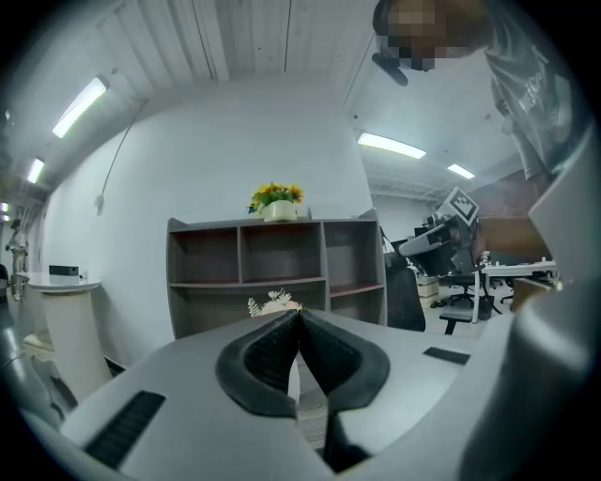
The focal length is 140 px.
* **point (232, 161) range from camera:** 634 millimetres
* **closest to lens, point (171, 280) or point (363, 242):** point (171, 280)
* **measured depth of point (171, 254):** 421 millimetres
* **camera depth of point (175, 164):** 588 millimetres
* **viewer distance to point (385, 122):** 1499 millimetres
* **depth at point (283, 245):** 572 millimetres
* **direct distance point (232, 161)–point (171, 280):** 612 millimetres
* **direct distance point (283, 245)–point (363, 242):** 355 millimetres
